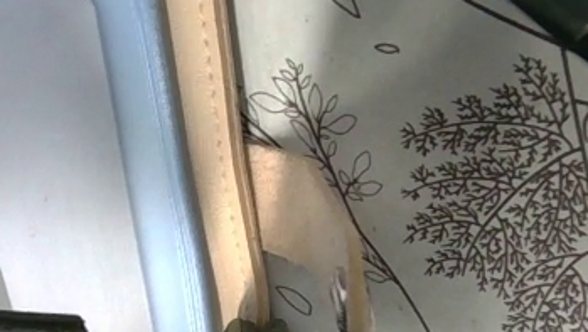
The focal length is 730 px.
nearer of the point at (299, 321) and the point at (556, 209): the point at (556, 209)
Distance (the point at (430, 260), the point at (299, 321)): 0.03m
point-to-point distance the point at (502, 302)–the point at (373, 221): 0.03m
